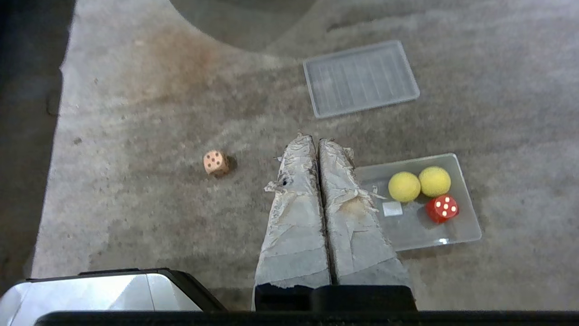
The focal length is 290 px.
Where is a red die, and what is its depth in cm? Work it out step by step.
Position in the image: (441, 207)
Endpoints: (429, 216), (455, 201)
Apparent size = √((455 − 429)² + (216 − 201)²) = 30 px
Physical size ≈ 6.0 cm
Depth = focal length × physical size / apparent size = 290 × 6.0 / 30 = 58.0 cm
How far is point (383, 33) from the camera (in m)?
0.813
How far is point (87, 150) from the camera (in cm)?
79.1
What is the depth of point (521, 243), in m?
0.619
